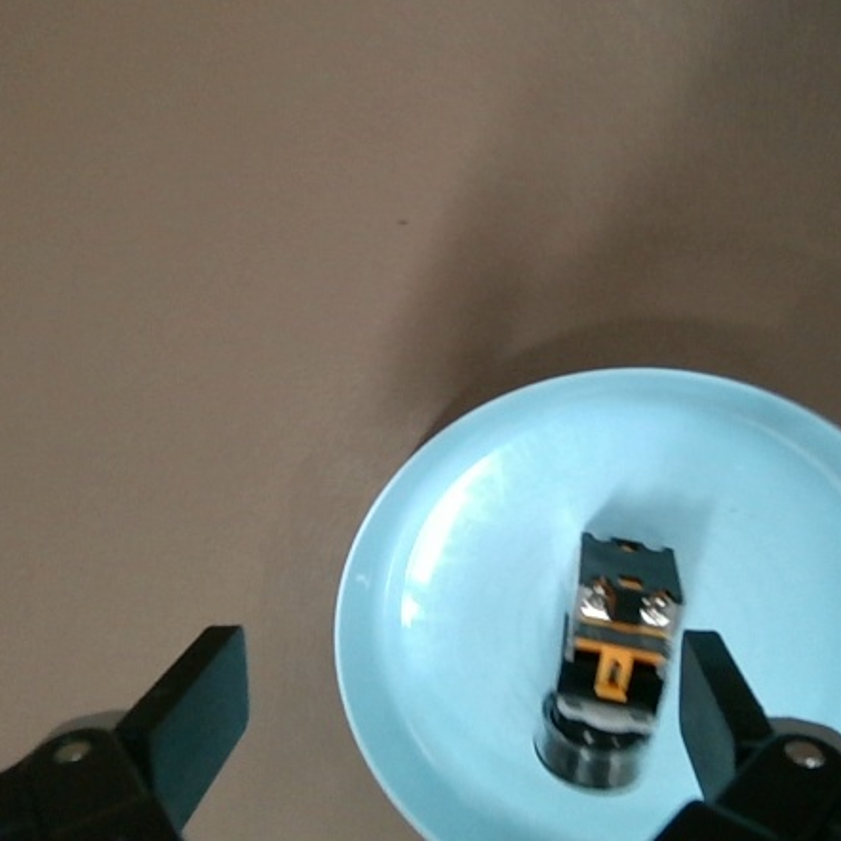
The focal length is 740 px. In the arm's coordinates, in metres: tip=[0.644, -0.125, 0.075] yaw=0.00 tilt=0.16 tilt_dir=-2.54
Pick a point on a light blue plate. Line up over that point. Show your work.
Light blue plate: at (469, 556)
Spot straight below the gripper: (505, 553)
Gap right in the picture: about -0.012 m
Gap up in the picture: about -0.001 m
Picture right, in the arm's axes = (cos(yaw), sin(yaw)) = (cos(0.00), sin(0.00)) = (1.000, 0.000)
Picture up, in the arm's axes = (-sin(yaw), cos(yaw)) = (0.000, 1.000)
Move = gap right * picture right + gap up * picture up = -0.012 * (1.000, 0.000) + (-0.001) * (0.000, 1.000) = (-0.012, -0.001) m
Target = tip + move = (0.644, -0.125) + (-0.012, -0.001) = (0.632, -0.126) m
Length of the move = sqrt((-0.012)^2 + (-0.001)^2) = 0.012 m
Lined up to begin with (within 0.02 m)? 0.012 < 0.02, so yes
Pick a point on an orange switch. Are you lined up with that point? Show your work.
Orange switch: at (623, 657)
Spot straight below the gripper: (505, 553)
Gap right in the picture: about 0.036 m
Gap up in the picture: about -0.018 m
Picture right, in the arm's axes = (cos(yaw), sin(yaw)) = (cos(0.00), sin(0.00)) = (1.000, 0.000)
Picture up, in the arm's axes = (-sin(yaw), cos(yaw)) = (0.000, 1.000)
Move = gap right * picture right + gap up * picture up = 0.036 * (1.000, 0.000) + (-0.018) * (0.000, 1.000) = (0.036, -0.018) m
Target = tip + move = (0.644, -0.125) + (0.036, -0.018) = (0.680, -0.143) m
Length of the move = sqrt(0.036^2 + (-0.018)^2) = 0.040 m
Lined up (within 0.02 m)? 0.040 >= 0.02, so no
